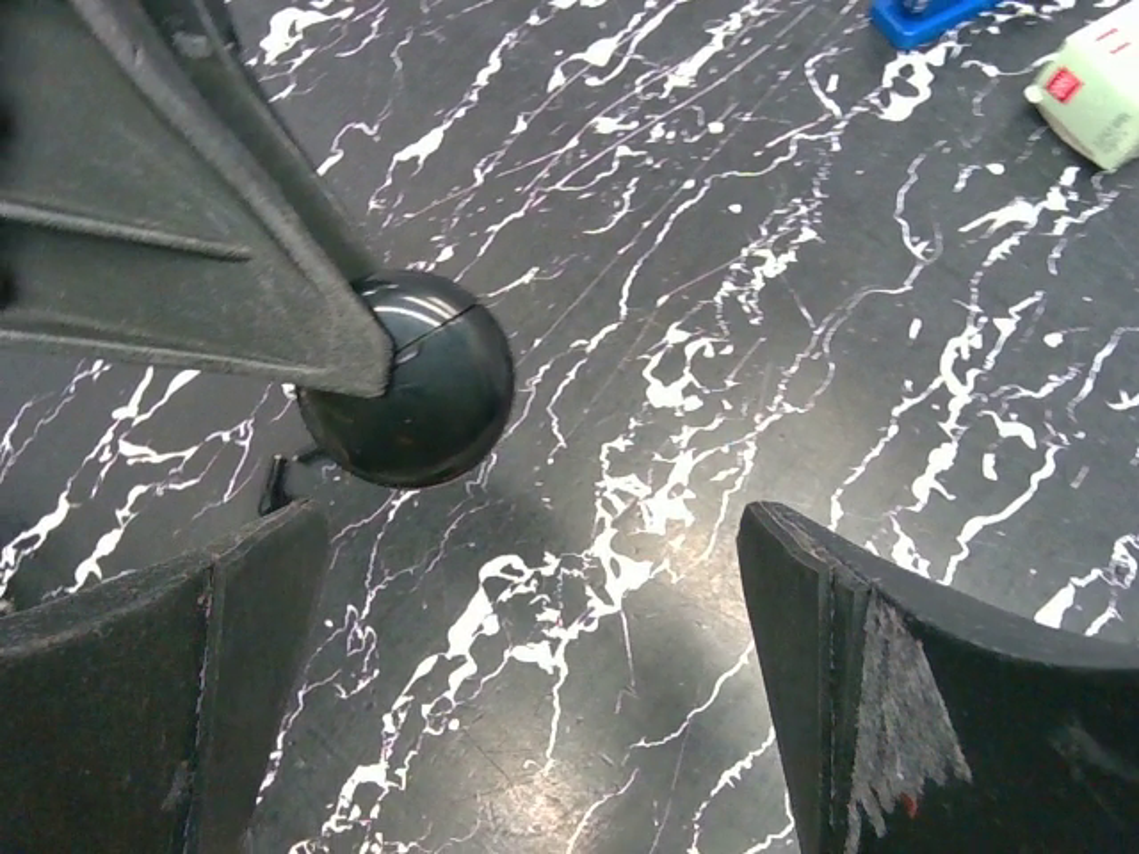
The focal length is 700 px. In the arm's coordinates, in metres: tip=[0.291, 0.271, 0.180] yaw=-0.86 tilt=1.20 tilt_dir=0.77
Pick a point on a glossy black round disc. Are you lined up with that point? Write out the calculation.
Glossy black round disc: pixel (440, 417)
Spot straight below the gripper: (597, 588)
Error right in the picture ~ -0.018 m
Error up in the picture ~ 0.019 m
Picture right, in the arm's axes = (cos(yaw), sin(yaw)) = (cos(-0.86), sin(-0.86)) = (0.652, -0.758)
Picture up, in the arm's axes = (-sin(yaw), cos(yaw)) = (0.758, 0.652)
Move = error right * picture right + error up * picture up = -0.018 * (0.652, -0.758) + 0.019 * (0.758, 0.652) = (0.003, 0.026) m
New position = tip + move = (0.291, 0.271) + (0.003, 0.026) = (0.294, 0.297) m
Distance to move = sqrt(0.003**2 + 0.026**2) = 0.026 m
Lined up (within 0.02 m)? 0.026 >= 0.02, so no
